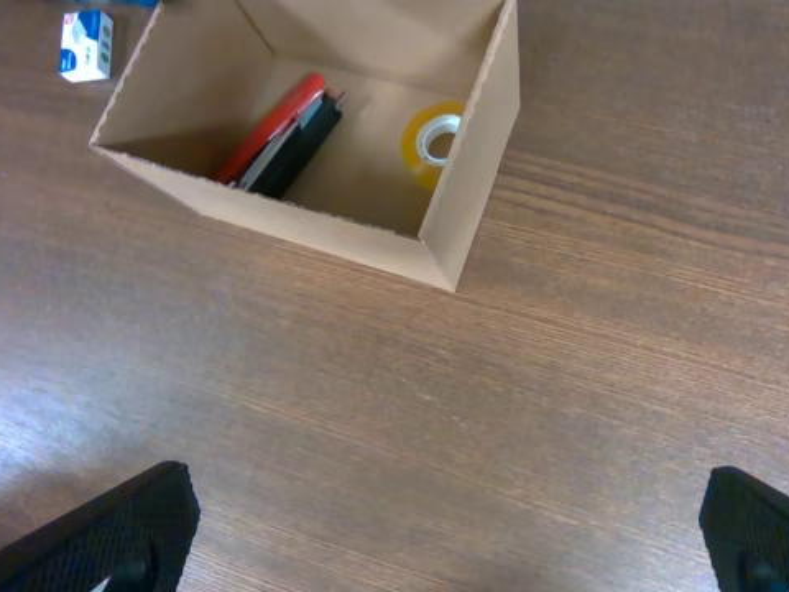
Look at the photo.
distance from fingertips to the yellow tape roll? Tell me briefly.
It measures 28.9 cm.
